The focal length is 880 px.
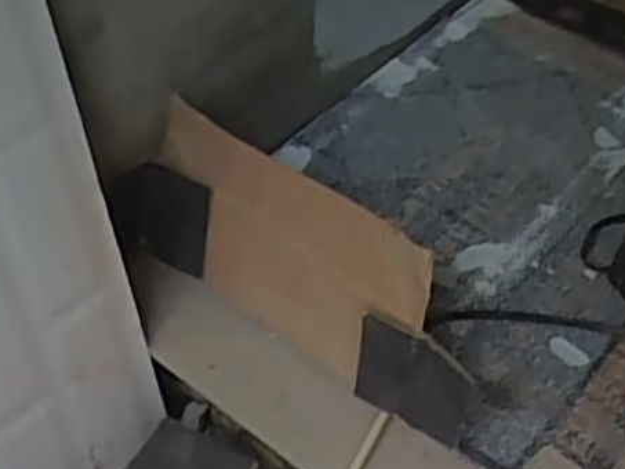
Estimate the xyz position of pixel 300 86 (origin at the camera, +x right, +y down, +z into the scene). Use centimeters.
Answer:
(-1.0, -12.9, 77.4)

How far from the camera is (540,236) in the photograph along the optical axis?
0.737 metres

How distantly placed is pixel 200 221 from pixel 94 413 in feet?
0.513

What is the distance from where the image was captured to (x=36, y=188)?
534mm

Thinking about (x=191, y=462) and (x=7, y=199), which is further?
(x=191, y=462)

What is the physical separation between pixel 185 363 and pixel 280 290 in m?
0.092

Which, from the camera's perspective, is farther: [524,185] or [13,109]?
[524,185]

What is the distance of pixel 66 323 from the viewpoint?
0.594 metres

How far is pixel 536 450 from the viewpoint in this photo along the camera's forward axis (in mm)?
604

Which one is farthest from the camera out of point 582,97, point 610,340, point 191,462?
point 582,97

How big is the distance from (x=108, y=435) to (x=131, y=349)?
6.9 centimetres

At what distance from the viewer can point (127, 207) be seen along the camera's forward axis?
25.04 inches

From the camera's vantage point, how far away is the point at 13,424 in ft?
1.960

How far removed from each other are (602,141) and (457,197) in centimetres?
17.0

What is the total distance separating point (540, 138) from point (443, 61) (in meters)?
0.129

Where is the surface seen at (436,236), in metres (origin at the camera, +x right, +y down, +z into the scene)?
(0.103, 0.002, 0.727)

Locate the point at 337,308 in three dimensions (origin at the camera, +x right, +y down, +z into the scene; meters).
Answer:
(0.017, 0.050, 0.595)

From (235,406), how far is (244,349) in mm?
51

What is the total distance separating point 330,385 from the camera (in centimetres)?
64.4

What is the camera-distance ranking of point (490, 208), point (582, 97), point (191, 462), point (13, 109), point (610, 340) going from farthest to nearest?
point (582, 97) > point (490, 208) > point (610, 340) > point (191, 462) > point (13, 109)

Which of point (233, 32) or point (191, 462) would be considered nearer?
point (191, 462)

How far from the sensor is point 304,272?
0.599m

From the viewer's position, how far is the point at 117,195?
63.0cm
